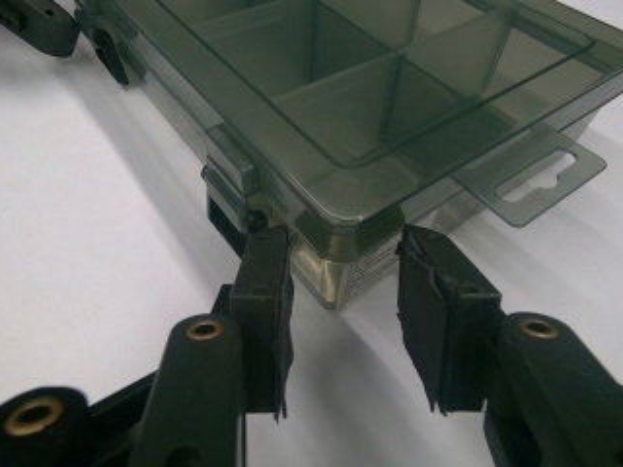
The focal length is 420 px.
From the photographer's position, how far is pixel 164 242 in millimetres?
144

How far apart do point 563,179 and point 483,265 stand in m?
0.040

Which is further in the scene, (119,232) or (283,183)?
(119,232)

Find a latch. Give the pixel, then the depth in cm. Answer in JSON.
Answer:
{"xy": [232, 191], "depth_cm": 10.0}

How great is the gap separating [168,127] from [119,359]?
100 mm

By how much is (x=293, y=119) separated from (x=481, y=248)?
8.7 centimetres

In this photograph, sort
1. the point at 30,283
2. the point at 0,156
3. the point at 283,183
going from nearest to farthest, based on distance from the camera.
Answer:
the point at 283,183 → the point at 30,283 → the point at 0,156

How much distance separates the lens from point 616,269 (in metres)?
0.145

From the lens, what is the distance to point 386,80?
12.3cm

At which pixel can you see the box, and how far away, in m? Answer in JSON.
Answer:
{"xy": [363, 88], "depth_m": 0.118}

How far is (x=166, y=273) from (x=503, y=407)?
0.350 ft

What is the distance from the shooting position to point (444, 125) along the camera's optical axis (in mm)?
99

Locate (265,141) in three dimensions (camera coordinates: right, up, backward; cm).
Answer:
(-1.0, 2.0, -9.2)

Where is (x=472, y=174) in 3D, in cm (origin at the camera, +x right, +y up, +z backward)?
(3.7, 1.4, -9.7)

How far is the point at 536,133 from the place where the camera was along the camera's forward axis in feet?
0.350

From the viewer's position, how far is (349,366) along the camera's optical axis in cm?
12.1

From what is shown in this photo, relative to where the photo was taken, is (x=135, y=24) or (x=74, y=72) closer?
(x=135, y=24)

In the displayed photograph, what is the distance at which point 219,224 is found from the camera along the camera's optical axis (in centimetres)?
13.5

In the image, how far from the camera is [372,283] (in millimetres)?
132
